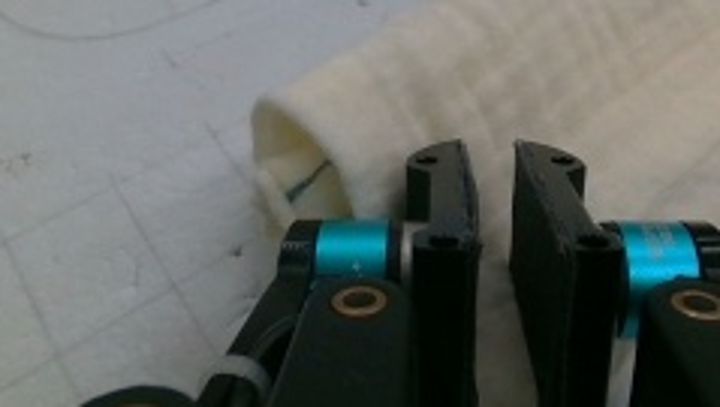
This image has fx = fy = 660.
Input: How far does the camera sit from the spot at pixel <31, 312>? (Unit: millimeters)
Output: 114 millimeters
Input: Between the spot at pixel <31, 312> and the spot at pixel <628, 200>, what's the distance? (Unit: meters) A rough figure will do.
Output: 0.10 meters
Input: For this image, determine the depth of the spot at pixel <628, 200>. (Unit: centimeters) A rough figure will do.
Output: 11 centimeters
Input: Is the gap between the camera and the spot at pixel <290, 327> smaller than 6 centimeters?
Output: no
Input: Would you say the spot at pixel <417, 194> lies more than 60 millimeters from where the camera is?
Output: yes
